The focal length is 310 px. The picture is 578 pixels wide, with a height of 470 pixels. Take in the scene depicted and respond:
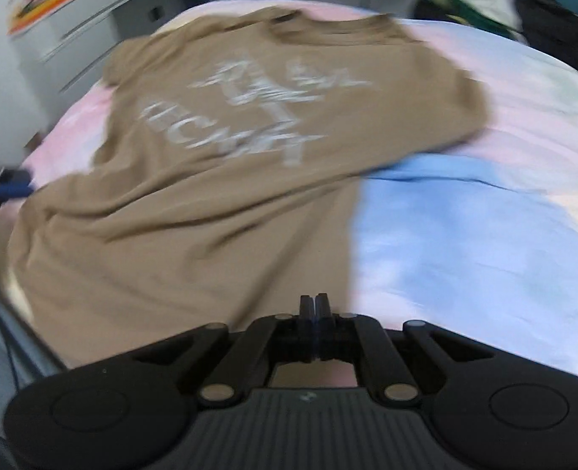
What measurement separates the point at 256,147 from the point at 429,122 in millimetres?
197

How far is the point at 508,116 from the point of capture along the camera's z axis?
13.11 inches

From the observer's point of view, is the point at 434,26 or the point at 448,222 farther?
the point at 434,26

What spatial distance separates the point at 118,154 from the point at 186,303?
0.755 ft

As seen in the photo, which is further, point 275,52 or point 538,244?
point 275,52

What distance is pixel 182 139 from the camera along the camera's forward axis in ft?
1.15

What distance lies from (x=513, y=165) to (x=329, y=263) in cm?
25.6

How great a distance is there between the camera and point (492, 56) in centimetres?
39.8

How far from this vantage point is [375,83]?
1.185ft

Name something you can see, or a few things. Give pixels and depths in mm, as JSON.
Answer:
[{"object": "T-shirt", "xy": [220, 155], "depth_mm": 324}]

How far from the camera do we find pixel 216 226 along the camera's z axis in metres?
0.28

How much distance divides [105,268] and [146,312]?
0.07 m

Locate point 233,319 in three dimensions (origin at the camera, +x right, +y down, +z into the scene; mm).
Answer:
(-44, 66, 238)

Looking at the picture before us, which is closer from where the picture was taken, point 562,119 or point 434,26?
point 562,119

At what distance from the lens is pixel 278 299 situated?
246 mm

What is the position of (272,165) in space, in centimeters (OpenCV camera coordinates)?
(-1.7, -7.0, 31.0)

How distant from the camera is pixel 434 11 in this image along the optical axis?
0.99 m

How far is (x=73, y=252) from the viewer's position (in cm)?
27.8
